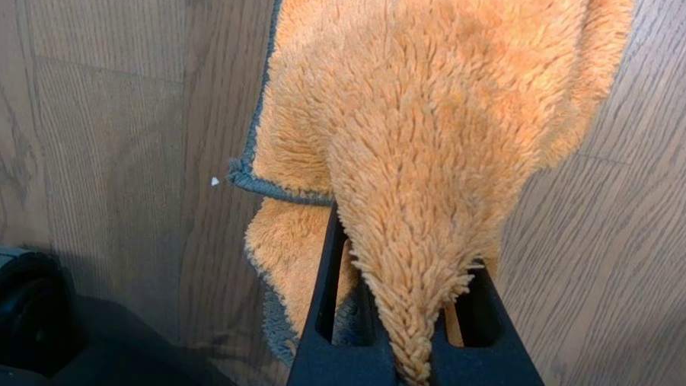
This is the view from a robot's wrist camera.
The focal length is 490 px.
Is it the case that the spot at pixel (204, 335) lies farther from the camera than the spot at pixel (184, 60)? Answer yes or no.
Answer:
yes
For this image, is the spot at pixel (199, 23) less than 60 cm away from the camera? Answer yes or no.
Answer:
yes
What is the distance between the camera and the spot at pixel (79, 218)?
Answer:
46.7 cm
